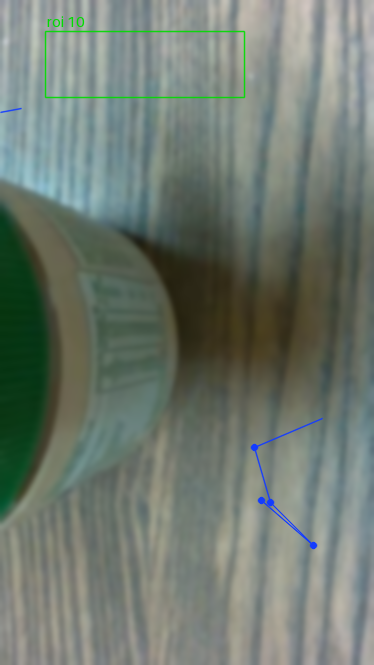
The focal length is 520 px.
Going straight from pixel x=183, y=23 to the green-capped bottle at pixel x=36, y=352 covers 9.9 cm.
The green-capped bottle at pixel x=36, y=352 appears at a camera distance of 7.1 cm.
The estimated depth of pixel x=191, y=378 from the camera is 12.8 cm.
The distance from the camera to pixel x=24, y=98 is 13.9 cm.
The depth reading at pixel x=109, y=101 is 13.2 cm.
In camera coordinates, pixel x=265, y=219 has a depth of 12.2 cm.
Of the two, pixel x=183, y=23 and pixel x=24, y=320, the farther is pixel x=183, y=23.
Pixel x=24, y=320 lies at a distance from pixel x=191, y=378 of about 6.4 cm.
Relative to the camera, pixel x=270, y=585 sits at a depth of 12.4 cm.
